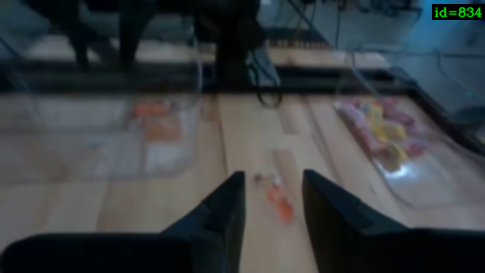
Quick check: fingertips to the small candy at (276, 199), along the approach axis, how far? Around 5.9 in forward.
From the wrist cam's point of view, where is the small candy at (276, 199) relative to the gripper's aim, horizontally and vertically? Shift it 1.1 in right and 4.5 in down.
